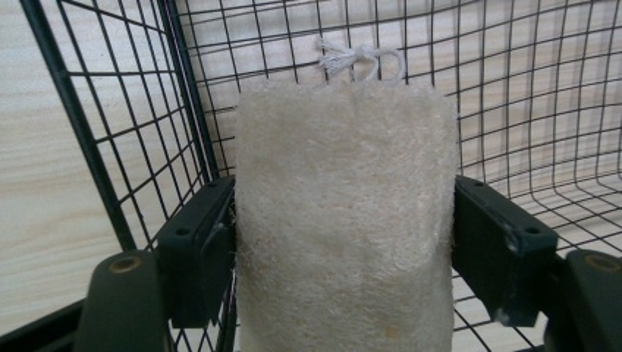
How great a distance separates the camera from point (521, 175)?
17.3 centimetres

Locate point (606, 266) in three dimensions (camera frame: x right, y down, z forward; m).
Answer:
(0.058, 0.018, 0.062)

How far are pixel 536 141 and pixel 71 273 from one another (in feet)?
0.811

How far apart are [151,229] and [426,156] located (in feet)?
0.441

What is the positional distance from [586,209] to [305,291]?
0.181 m

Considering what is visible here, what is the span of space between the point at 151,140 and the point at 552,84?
19.7cm

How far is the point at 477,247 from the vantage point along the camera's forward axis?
0.079 meters

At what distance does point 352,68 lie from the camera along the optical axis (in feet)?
0.475

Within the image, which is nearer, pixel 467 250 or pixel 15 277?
pixel 467 250

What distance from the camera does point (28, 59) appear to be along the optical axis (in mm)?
126

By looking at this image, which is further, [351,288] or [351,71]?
[351,71]

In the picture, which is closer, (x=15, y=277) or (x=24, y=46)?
(x=24, y=46)

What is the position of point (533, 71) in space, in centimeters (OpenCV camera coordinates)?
(11.0, -5.2, 15.7)

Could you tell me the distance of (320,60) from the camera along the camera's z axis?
0.466 ft

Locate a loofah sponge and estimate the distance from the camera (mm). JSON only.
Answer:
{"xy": [341, 220], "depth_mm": 72}

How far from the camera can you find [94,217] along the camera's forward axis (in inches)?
5.84

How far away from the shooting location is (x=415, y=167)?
0.073 m

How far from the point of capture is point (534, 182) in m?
0.175
